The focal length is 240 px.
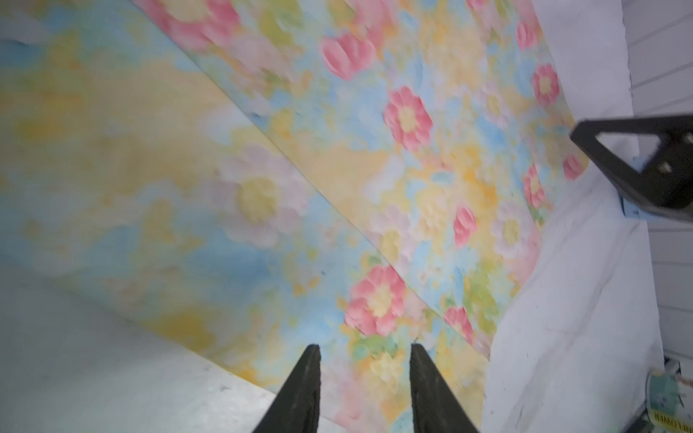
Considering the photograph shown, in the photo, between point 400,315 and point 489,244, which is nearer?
point 400,315

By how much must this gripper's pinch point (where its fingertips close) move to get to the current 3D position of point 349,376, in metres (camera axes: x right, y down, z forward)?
(-0.005, 0.047, 0.065)

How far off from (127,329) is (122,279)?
22 mm

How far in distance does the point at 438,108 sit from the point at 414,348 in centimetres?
17.3

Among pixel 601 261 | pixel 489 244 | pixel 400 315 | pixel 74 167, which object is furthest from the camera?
pixel 601 261

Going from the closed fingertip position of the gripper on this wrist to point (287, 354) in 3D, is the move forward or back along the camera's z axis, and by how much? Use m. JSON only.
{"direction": "forward", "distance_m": 0.049}

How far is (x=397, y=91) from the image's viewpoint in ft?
0.594

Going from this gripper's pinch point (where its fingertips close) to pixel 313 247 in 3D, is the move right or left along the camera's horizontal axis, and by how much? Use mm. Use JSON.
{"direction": "left", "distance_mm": 27}

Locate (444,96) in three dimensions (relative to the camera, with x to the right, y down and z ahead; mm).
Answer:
(71, -94, 202)

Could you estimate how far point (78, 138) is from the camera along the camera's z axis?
0.107 m

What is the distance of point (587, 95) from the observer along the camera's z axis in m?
0.320

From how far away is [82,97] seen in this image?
0.108 metres

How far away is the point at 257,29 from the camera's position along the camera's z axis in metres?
0.140

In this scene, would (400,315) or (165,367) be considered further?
(400,315)

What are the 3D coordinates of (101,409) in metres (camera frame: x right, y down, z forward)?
(-0.114, 0.080, 0.108)

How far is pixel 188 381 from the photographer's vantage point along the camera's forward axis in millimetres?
122

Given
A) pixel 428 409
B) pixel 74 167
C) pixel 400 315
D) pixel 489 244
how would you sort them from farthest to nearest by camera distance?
pixel 489 244 > pixel 400 315 > pixel 74 167 > pixel 428 409

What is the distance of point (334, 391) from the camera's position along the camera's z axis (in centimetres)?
15.5

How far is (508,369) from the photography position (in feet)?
0.752

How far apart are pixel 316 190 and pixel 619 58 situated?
0.527 metres

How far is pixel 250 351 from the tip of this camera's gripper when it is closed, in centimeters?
7.4

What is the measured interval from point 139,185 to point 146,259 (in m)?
0.033

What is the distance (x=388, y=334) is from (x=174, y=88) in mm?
185

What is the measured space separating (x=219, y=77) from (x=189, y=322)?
4.76 inches

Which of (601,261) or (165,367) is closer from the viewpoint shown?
(165,367)

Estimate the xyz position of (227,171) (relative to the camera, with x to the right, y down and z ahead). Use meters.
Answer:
(-0.071, -0.023, 0.132)

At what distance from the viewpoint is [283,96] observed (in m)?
0.146
